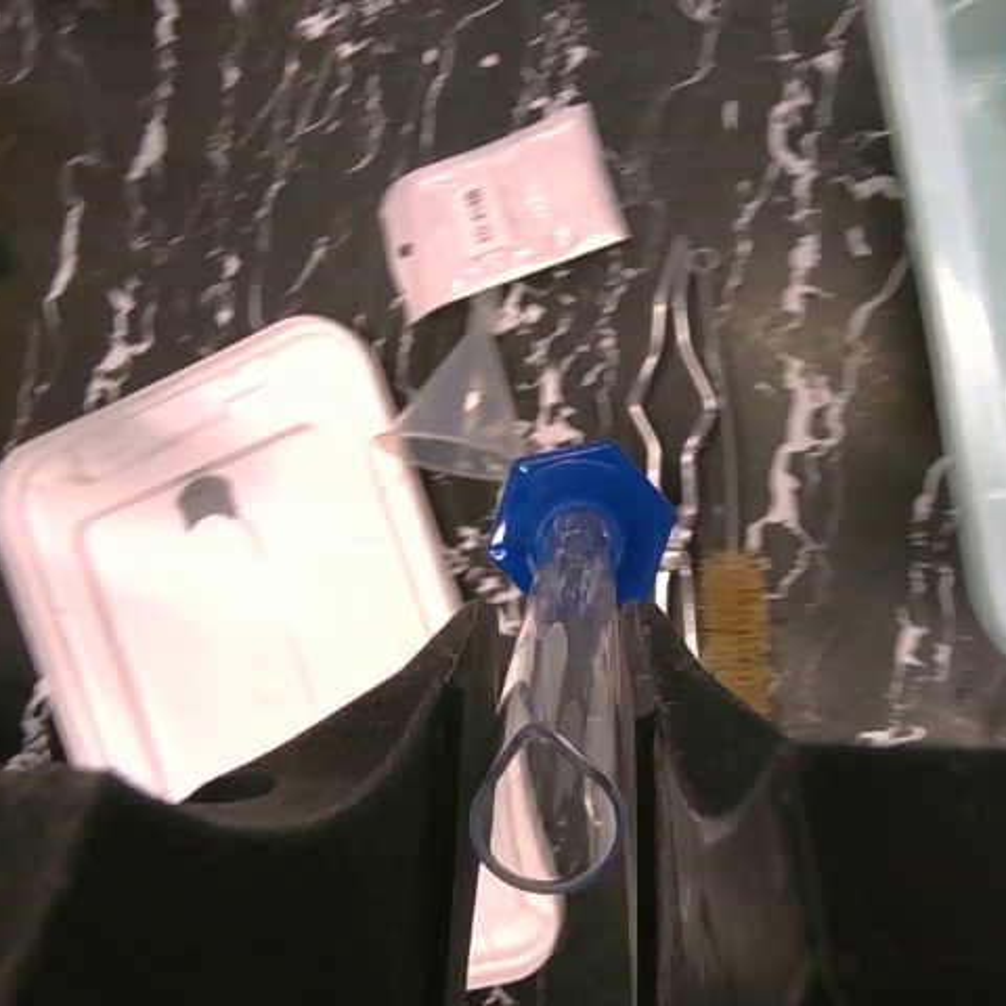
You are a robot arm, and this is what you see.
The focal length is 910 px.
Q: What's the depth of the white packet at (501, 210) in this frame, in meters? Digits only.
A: 0.359
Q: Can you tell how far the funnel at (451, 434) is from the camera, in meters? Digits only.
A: 0.383
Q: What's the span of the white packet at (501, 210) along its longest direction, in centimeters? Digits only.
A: 9.6
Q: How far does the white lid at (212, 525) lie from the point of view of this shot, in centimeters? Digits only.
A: 41.5
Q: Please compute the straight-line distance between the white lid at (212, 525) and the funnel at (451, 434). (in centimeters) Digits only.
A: 12.6
